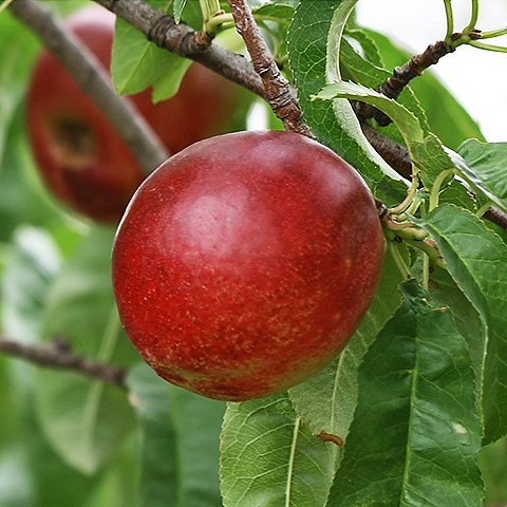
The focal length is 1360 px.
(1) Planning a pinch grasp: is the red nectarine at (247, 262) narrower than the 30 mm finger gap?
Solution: no
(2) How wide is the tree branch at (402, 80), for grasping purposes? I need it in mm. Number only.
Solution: 5
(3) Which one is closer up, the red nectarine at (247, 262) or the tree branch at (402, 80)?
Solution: red nectarine
